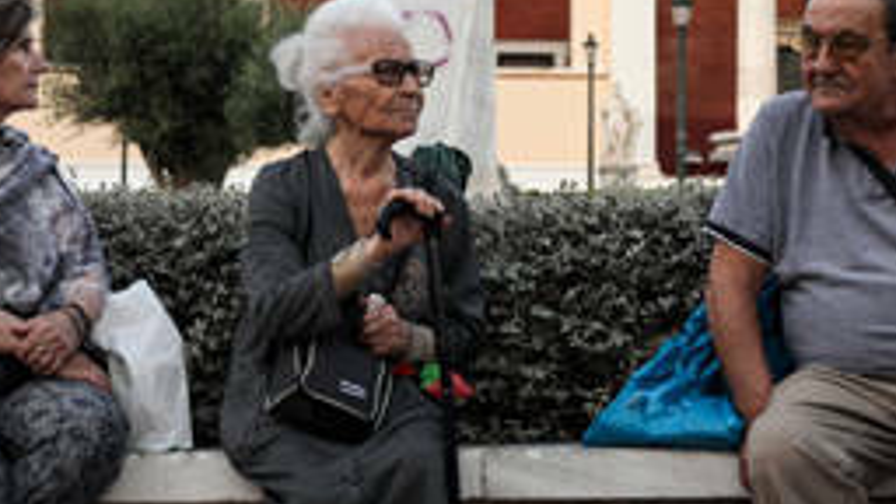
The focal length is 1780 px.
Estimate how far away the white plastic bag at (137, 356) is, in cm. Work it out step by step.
Edge pixels: (122, 287), (177, 452)
Actual size ≈ 37.5 cm
Apparent size = √((177 - 122)² + (452 - 287)²) = 174 px
Distance = focal length · actual size / apparent size = 1780 · 37.5 / 174 = 383.6 cm
